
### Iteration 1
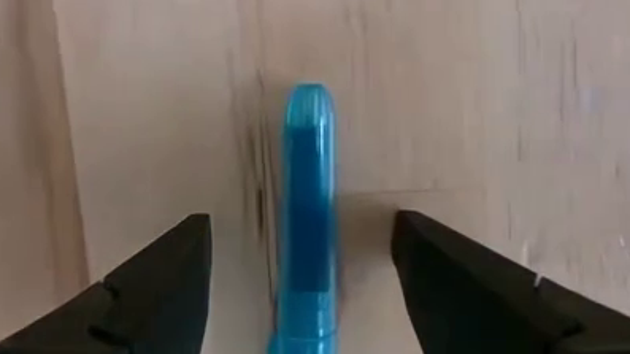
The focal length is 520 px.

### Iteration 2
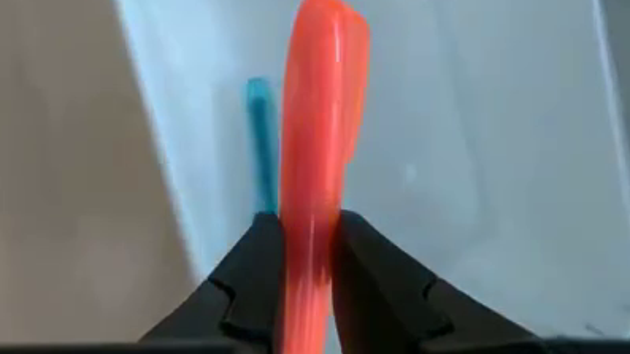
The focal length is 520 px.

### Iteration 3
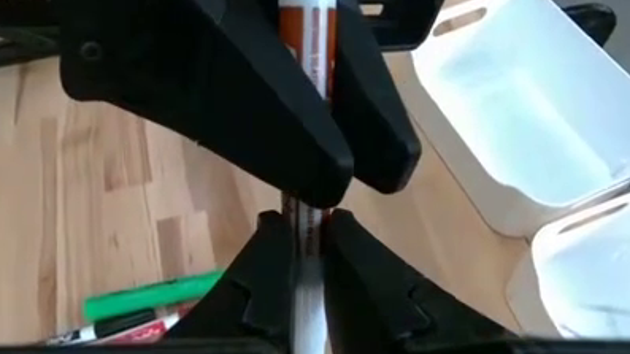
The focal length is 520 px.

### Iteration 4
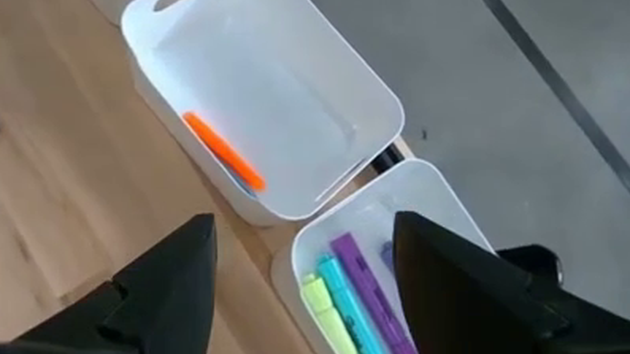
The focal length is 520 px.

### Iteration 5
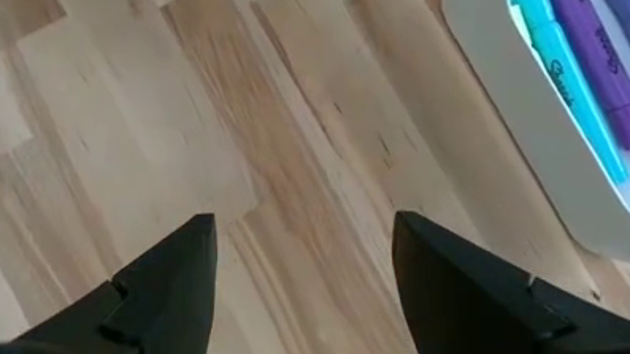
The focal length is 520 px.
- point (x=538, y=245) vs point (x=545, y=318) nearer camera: Point (x=545, y=318).
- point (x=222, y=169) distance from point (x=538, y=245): 18 cm.
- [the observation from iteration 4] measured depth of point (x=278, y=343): 40 cm.
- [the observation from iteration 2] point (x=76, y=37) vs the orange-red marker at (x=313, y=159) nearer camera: The orange-red marker at (x=313, y=159).
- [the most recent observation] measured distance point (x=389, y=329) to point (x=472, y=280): 21 cm.
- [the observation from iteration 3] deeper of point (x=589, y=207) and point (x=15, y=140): Point (x=15, y=140).
